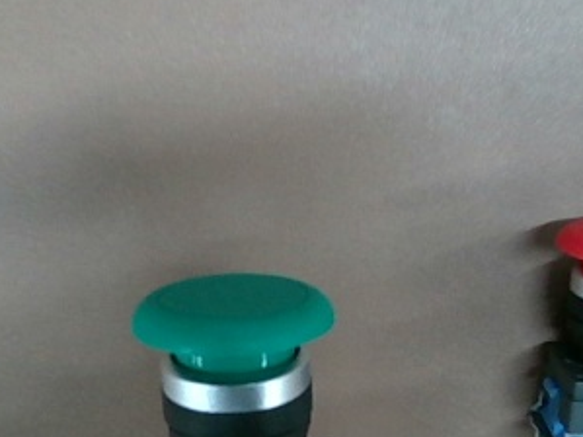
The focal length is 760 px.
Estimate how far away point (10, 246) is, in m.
0.221
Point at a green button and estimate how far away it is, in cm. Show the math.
Location: (233, 326)
Edges: (133, 327), (328, 327)
Size in pixels = 328 - 133 = 195 px
Physical size ≈ 3.7 cm
Distance = focal length · physical size / size in pixels = 760 · 3.7 / 195 = 14.4 cm
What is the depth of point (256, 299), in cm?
15.0
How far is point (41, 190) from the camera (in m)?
0.217
